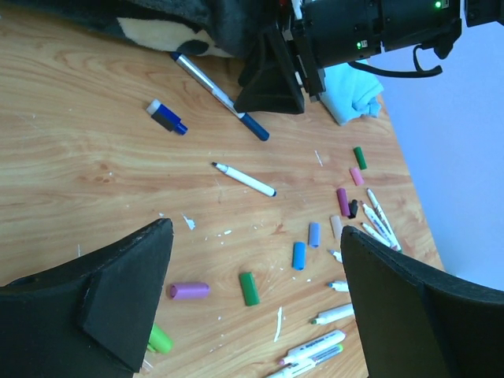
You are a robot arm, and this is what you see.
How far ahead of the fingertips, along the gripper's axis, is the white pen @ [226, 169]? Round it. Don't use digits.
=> Fourteen centimetres.
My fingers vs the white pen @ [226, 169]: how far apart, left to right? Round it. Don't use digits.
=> Left: three centimetres.
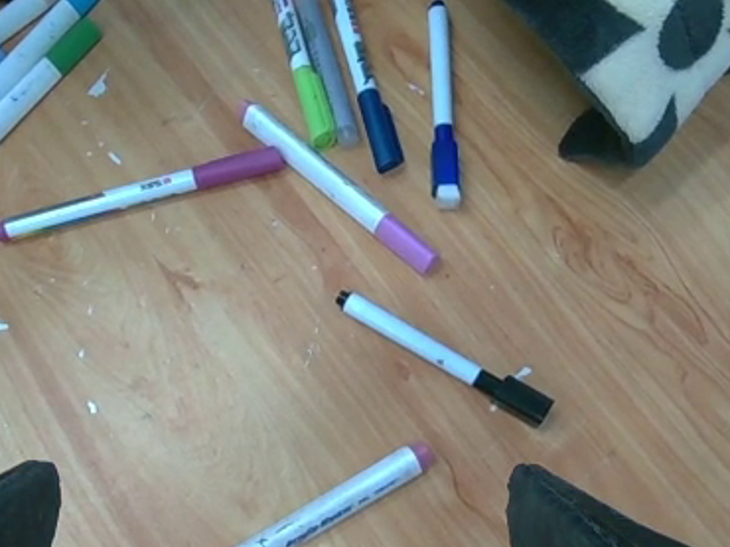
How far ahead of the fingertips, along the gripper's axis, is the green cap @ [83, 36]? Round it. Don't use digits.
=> Thirty centimetres.
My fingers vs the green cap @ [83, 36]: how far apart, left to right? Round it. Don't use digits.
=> Left: eleven centimetres.
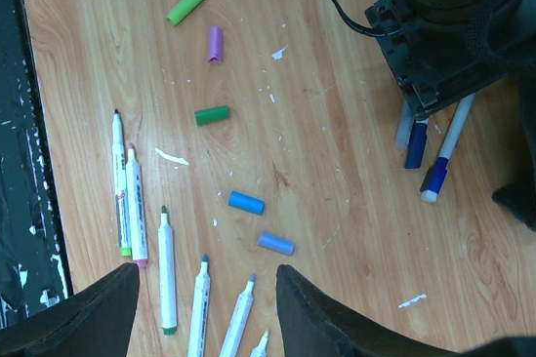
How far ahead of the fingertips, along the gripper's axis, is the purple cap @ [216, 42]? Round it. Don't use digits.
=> Twenty-seven centimetres.
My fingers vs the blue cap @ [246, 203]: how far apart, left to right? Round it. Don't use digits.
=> Right: three centimetres.
